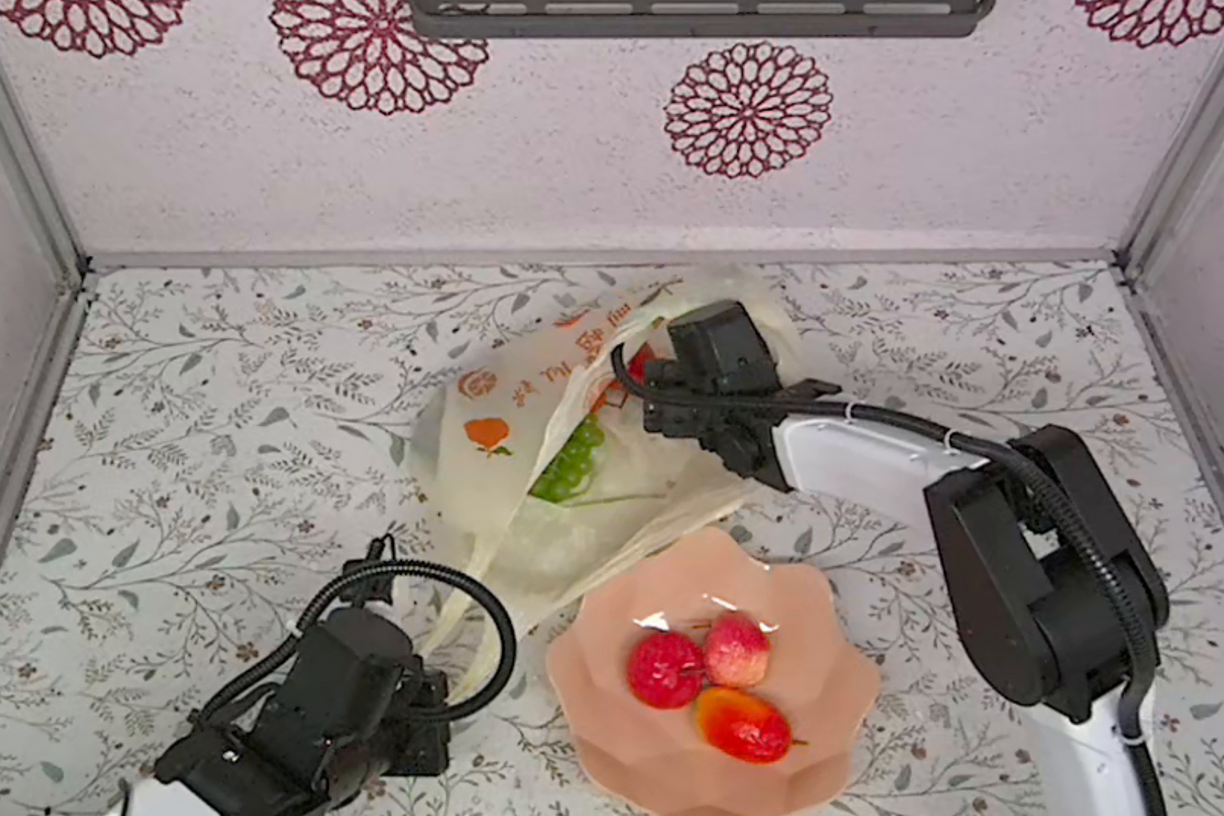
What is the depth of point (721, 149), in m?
1.187
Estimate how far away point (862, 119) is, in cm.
115.5
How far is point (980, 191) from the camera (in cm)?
123.1
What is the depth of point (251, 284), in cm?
121.8
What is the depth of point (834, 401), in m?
0.777
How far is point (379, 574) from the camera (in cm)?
66.6
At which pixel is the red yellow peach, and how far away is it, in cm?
(740, 651), 88.5 cm
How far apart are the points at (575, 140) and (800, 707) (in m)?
0.602
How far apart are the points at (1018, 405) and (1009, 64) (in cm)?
33.5
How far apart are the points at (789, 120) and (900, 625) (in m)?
0.515
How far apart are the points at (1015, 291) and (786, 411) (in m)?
0.561
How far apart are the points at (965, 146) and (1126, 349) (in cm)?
26.7
